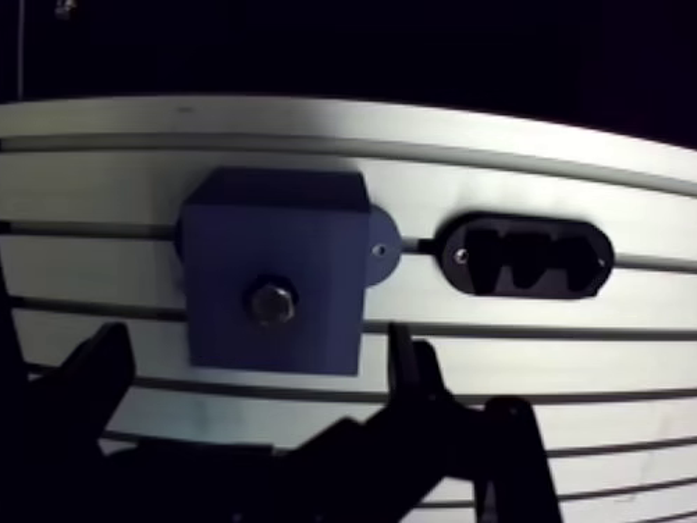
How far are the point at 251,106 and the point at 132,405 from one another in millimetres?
206

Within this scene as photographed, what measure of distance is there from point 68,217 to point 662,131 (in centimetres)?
34.2

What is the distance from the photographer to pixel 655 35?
0.240 m

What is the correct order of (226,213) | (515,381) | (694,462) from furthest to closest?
1. (694,462)
2. (515,381)
3. (226,213)

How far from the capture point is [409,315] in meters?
0.299

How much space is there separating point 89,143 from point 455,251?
0.207 metres

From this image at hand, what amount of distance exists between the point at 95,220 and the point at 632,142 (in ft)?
0.993

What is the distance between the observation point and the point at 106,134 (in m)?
0.258

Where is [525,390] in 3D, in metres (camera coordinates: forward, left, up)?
(0.323, -0.113, -0.082)

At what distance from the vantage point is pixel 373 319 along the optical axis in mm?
299

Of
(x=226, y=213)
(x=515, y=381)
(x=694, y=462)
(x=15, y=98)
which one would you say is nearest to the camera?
(x=226, y=213)

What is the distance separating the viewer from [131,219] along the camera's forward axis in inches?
10.77

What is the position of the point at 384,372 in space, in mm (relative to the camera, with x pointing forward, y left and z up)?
(314, -22, -66)

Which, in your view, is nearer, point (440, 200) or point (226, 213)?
point (226, 213)

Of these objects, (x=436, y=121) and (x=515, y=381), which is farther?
(x=515, y=381)

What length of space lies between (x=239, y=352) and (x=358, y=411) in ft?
0.410

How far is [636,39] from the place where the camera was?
24.1 centimetres

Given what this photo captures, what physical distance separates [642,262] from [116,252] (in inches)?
12.31

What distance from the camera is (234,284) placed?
0.697 feet

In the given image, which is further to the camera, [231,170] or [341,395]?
[341,395]

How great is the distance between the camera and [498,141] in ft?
0.861

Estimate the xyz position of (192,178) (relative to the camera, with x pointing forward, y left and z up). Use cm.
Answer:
(26.7, 8.1, 4.3)

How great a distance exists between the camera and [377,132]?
0.260 m
